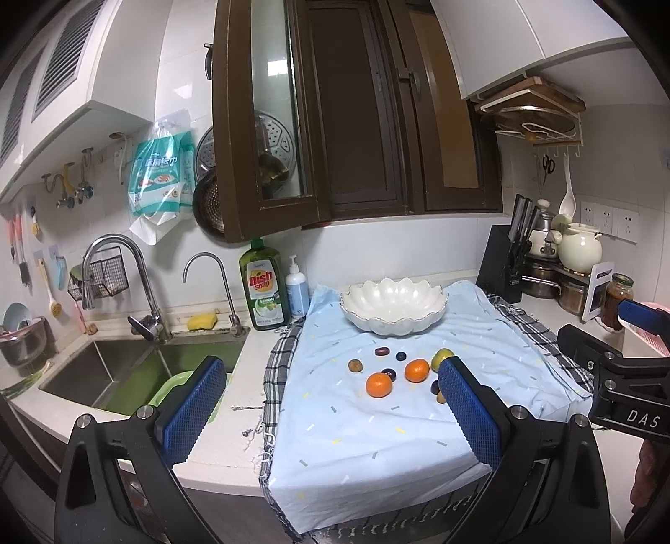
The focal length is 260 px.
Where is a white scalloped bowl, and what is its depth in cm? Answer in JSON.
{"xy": [385, 309], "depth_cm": 73.1}
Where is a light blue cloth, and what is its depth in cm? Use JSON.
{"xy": [352, 456], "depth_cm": 29.5}
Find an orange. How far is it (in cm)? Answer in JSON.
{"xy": [377, 386], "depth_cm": 40.4}
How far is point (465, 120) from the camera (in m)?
0.719
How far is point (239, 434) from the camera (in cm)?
34.8
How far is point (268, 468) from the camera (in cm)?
28.4
